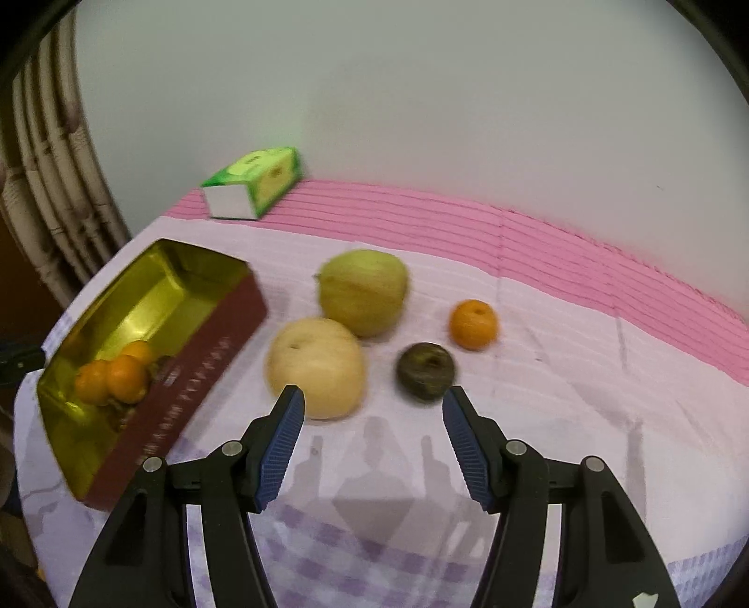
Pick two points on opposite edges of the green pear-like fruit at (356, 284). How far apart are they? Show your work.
Actual size ≈ 6.6 cm
Edge pixels: (323, 263), (402, 312)
Apparent size = √((402 − 323)² + (312 − 263)²) = 93 px
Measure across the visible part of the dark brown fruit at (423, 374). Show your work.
Actual size ≈ 3.8 cm
Edge pixels: (411, 395), (441, 346)
Apparent size = √((441 − 411)² + (395 − 346)²) = 57 px
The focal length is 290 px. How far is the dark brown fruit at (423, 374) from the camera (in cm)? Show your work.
Distance = focal length × actual size / apparent size = 290 × 3.8 / 57 = 19.3 cm
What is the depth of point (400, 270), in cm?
19.2
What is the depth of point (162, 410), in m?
0.148
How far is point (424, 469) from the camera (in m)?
0.159
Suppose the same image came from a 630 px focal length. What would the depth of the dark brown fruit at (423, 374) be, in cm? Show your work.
Distance = focal length × actual size / apparent size = 630 × 3.8 / 57 = 42.0 cm
